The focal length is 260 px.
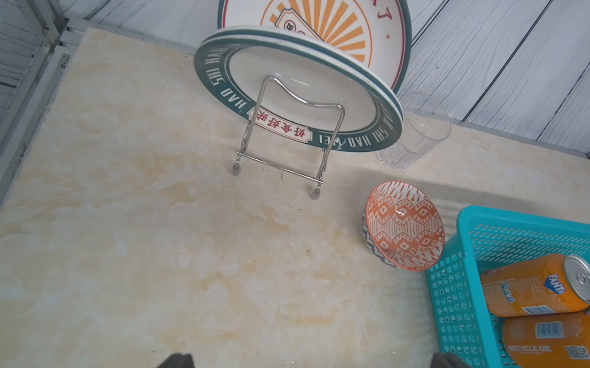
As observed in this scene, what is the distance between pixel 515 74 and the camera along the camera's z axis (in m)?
0.48

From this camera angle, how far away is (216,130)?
0.37 m

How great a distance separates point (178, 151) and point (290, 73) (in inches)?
7.28

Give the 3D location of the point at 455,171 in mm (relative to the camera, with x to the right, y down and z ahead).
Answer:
(296, -20, 470)

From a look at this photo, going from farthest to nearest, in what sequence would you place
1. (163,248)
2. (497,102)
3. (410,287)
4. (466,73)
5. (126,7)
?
(497,102) > (466,73) > (126,7) > (410,287) > (163,248)

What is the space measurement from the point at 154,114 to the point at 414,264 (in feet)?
1.26

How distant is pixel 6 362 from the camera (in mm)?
210

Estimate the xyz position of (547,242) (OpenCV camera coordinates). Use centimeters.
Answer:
(36.1, 7.8, 34.8)

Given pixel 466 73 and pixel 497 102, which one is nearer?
pixel 466 73

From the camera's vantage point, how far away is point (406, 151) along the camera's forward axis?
1.251 feet

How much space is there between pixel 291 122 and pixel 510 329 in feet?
1.29

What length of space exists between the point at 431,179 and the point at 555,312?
23.3cm

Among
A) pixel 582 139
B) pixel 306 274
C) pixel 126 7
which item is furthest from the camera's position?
pixel 582 139

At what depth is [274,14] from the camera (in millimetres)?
279

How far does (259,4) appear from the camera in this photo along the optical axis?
0.27 meters

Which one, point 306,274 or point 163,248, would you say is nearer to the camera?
point 163,248

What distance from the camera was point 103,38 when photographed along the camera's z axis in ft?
1.29

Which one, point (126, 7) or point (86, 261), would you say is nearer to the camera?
point (86, 261)

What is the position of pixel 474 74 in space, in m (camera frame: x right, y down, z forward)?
(0.327, -0.184, 0.479)

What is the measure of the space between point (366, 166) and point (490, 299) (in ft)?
0.81

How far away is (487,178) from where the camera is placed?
48.7 cm

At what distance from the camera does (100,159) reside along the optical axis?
0.31 meters

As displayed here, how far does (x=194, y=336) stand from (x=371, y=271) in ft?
0.74
